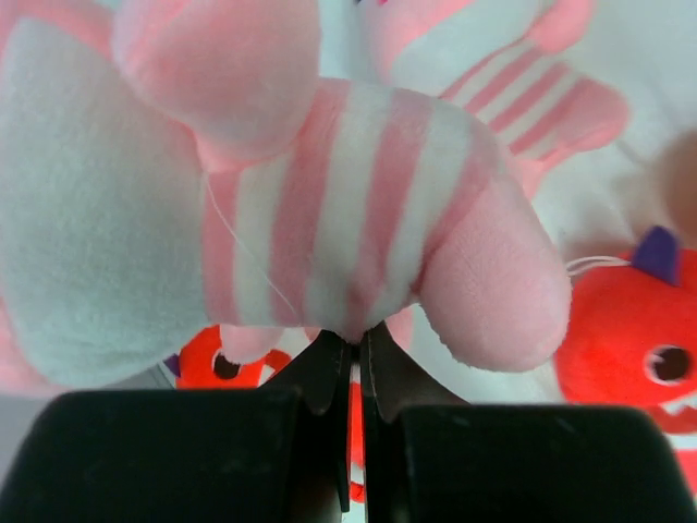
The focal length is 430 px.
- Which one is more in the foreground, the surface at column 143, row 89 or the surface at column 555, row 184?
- The nearer one is the surface at column 143, row 89.
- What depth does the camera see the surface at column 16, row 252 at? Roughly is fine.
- That's 0.09 meters.
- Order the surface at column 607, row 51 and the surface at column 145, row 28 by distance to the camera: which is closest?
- It's the surface at column 145, row 28.
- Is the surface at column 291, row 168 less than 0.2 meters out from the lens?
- Yes.
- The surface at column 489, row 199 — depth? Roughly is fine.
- Roughly 0.09 meters from the viewpoint.
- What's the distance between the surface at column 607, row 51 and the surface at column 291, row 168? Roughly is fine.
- About 0.32 meters, straight-line.
